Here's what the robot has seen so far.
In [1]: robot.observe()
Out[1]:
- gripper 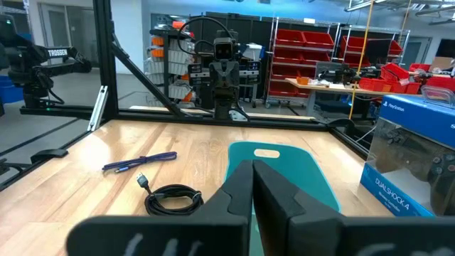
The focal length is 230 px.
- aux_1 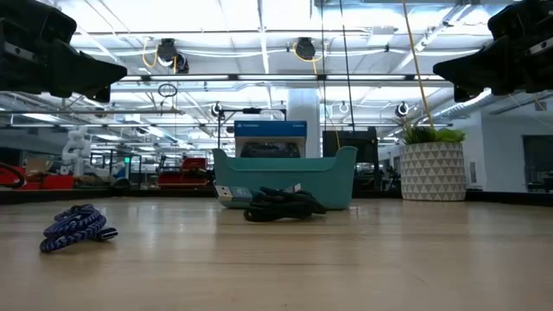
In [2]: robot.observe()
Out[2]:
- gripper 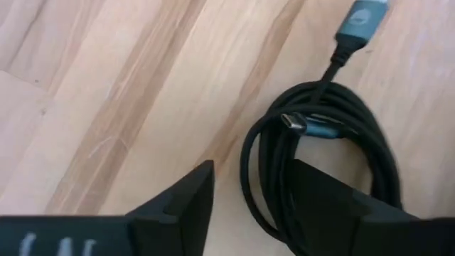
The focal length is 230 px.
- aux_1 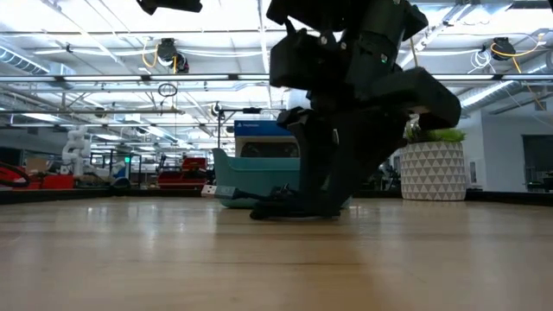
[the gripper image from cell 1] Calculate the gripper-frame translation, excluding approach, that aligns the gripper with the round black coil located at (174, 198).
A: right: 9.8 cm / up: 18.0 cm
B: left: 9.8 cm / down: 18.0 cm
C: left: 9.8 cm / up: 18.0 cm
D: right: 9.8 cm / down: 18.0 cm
B
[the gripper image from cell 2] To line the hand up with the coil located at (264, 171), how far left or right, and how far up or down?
Right: 0.6 cm / down: 0.0 cm.
